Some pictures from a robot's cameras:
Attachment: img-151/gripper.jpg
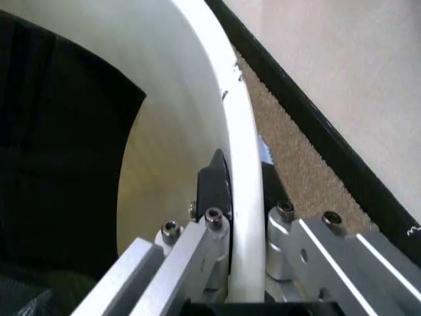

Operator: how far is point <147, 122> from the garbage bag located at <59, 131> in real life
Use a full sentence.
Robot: distance from the garbage bag located at <59, 131> to point <147, 122> is roughly 8 cm
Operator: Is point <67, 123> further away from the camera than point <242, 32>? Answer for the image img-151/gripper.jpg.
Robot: no
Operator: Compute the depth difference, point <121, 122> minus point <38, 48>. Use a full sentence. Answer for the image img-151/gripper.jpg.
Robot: The additional distance from the camera to point <121, 122>, beyond point <38, 48>, is 4 cm.
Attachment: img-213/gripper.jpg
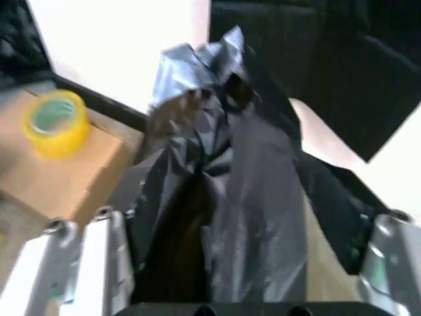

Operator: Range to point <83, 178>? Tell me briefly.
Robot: Judging by eye, point <83, 178> is 45 cm from the camera.
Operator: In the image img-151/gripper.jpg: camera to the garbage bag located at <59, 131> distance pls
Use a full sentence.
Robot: The garbage bag located at <59, 131> has a depth from the camera of 20 cm.
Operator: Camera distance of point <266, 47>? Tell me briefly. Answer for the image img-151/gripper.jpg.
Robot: The z-distance from the camera to point <266, 47> is 37 cm.
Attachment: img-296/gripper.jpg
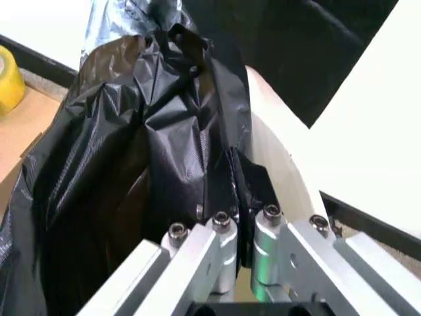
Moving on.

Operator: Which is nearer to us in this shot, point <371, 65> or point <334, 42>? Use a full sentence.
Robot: Checking point <371, 65> against point <334, 42>, the one with less depth is point <334, 42>.
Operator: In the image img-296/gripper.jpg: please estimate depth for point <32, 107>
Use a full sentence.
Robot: Seen from the camera, point <32, 107> lies at a depth of 44 cm.
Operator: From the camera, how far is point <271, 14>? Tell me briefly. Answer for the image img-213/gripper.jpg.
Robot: Along the camera's viewing axis, point <271, 14> is 30 cm out.
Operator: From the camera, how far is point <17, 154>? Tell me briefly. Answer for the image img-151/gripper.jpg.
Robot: The distance from the camera to point <17, 154> is 19 cm.
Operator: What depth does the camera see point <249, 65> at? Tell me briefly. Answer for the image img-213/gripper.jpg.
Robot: The camera is separated from point <249, 65> by 21 cm.
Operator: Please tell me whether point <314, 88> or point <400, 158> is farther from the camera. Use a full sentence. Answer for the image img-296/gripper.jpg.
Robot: Comparing how far point <314, 88> and point <400, 158> are from the camera, the farther is point <400, 158>.
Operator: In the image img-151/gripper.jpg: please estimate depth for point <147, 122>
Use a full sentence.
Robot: From where the picture was taken, point <147, 122> is about 20 cm away.
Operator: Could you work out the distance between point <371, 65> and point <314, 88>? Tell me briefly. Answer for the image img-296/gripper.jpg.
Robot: Between point <371, 65> and point <314, 88>, the distance is 11 cm.
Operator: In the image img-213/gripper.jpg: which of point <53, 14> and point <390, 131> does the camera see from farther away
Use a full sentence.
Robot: Comparing point <390, 131> and point <53, 14>, the more distant object is point <53, 14>.
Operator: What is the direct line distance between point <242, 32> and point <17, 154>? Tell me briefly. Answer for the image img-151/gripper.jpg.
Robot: Going straight from point <242, 32> to point <17, 154> covers 36 cm.
